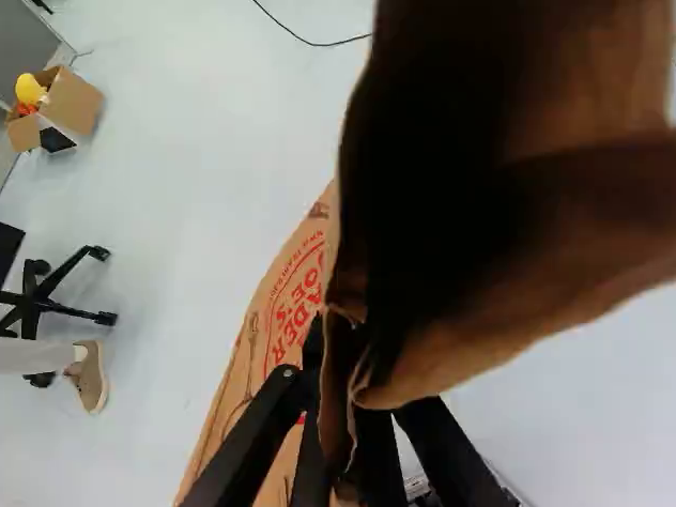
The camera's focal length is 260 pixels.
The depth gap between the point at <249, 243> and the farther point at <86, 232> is 0.20 m.
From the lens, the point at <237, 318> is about 1.04 m away.
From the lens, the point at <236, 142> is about 1.42 m away.
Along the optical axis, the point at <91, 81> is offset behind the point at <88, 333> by 0.80 m.
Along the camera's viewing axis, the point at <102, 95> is 1.78 m out.
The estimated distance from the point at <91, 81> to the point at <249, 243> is 2.02 m.
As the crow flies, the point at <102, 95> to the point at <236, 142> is 1.19 m.
